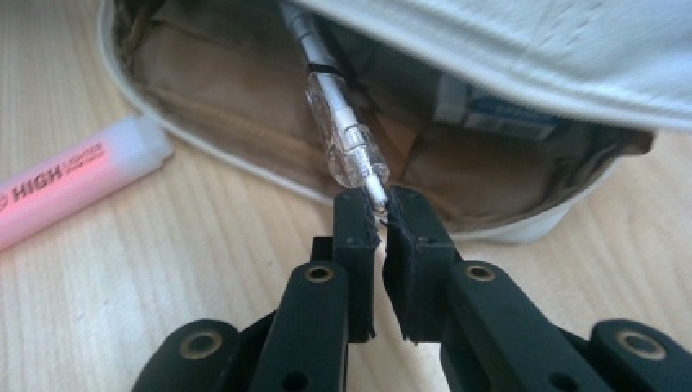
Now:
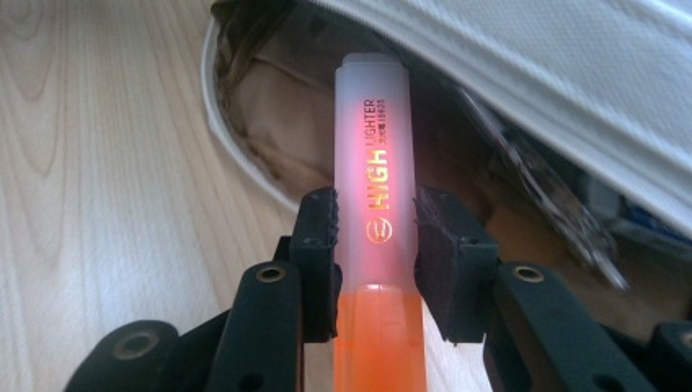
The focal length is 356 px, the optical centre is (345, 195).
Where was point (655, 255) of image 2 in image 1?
[510, 144]
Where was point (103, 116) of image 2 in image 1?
[22, 86]
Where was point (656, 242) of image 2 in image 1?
[507, 130]
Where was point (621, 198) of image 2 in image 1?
[468, 91]
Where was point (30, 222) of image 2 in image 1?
out of view
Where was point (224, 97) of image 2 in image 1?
[125, 54]
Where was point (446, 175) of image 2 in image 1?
hidden
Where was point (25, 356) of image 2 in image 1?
out of view
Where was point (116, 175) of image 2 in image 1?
[32, 133]
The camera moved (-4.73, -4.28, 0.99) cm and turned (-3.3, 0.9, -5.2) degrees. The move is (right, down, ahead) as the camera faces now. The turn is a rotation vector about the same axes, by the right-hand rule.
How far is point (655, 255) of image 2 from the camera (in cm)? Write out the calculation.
Match in image 1: (510, 144)
Lens distortion: small
With the camera's turn undone = (510, 144) rotated by (3.3, -0.9, 5.2) degrees = (510, 138)
Disparity in x = 510 - 655 = -145 px
Pixels from centre = 510 - 345 = 165 px
Depth = (focal length * move right - pixels from centre * move ahead) / disparity = (356 * (-4.73) - 165 * 0.99) / (-145) = (-1683.88 - 163.35) / (-145) = -1847.23 / (-145) = 12.7 cm
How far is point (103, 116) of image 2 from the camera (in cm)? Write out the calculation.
Match in image 1: (22, 86)
Lens distortion: small
With the camera's turn undone = (22, 86) rotated by (3.3, -0.9, 5.2) degrees = (17, 31)
Disparity in x = 17 - 103 = -86 px
Pixels from centre = 17 - 345 = -328 px
Depth = (focal length * move right - pixels from centre * move ahead) / disparity = (356 * (-4.73) - (-328) * 0.99) / (-86) = (-1683.88 - (-324.72)) / (-86) = -1359.16 / (-86) = 15.8 cm
